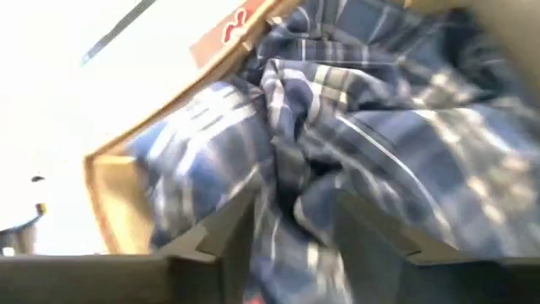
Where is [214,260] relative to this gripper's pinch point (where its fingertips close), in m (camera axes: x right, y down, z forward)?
(-0.022, 0.002, -0.055)

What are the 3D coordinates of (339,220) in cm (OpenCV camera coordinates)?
(2.3, 2.3, 9.4)

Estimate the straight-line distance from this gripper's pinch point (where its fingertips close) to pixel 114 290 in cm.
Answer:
8.1

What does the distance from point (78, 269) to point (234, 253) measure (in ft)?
0.127

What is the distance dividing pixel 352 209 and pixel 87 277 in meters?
0.069

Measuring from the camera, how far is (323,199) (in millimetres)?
134

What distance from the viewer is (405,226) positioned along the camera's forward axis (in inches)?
2.83

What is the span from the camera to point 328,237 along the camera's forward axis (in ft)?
0.426

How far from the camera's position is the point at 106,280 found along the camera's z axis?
34 mm

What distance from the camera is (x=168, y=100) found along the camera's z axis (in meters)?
0.183

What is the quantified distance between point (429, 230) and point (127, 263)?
0.420ft

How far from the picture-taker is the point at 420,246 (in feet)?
0.203

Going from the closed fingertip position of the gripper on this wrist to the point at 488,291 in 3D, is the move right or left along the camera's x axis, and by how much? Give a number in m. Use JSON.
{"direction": "right", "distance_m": 0.021}

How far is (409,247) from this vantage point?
0.061m

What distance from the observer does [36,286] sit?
0.112ft

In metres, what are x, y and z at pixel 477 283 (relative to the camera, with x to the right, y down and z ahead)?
(0.031, 0.019, 0.041)

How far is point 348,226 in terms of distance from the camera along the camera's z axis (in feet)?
0.282

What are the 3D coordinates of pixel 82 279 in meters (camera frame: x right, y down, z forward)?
(-0.024, 0.016, 0.034)
